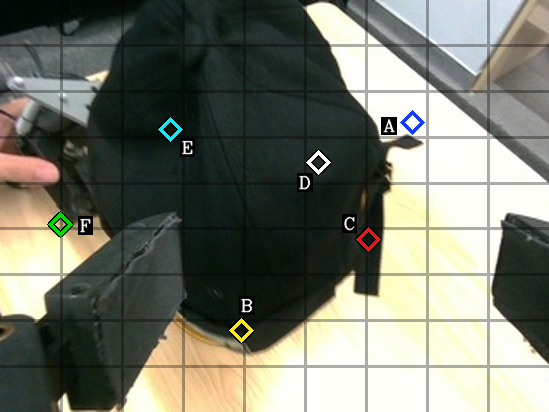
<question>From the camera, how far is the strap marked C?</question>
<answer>9.4 inches</answer>
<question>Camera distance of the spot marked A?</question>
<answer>20.1 inches</answer>
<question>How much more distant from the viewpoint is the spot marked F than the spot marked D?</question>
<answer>9.5 inches</answer>
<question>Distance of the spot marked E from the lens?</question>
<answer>7.2 inches</answer>
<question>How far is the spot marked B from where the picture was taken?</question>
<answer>7.0 inches</answer>
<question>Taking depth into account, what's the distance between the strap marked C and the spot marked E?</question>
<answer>5.4 inches</answer>
